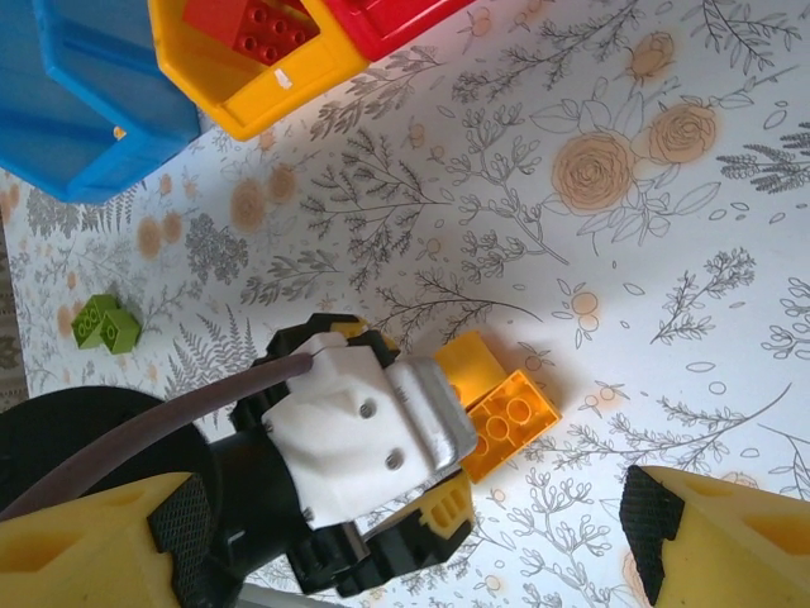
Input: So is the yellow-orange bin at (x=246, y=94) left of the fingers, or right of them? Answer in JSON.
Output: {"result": "left"}
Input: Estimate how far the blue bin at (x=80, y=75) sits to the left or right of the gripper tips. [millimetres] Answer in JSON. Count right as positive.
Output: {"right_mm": -216}
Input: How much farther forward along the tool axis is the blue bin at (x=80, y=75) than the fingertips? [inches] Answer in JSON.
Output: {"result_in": 11.4}
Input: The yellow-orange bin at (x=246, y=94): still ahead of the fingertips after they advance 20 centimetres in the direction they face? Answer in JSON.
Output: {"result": true}
